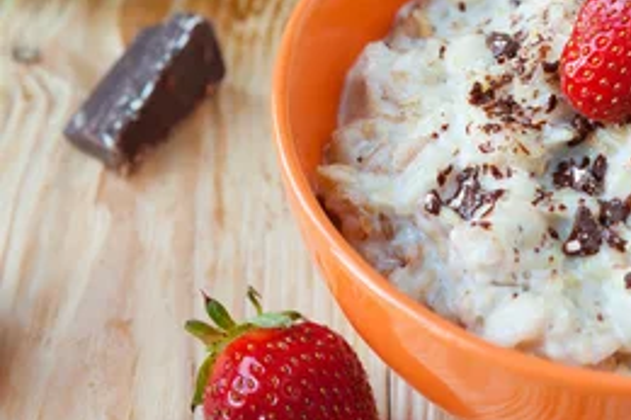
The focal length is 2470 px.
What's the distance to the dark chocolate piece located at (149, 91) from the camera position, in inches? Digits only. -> 19.7
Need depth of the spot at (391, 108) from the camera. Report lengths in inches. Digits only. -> 17.9
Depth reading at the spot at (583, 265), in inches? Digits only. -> 16.5
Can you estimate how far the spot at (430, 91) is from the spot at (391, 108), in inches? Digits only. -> 0.3
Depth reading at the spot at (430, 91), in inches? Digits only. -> 17.8
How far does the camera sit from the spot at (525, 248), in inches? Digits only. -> 16.5
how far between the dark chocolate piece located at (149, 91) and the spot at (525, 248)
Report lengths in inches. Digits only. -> 4.5
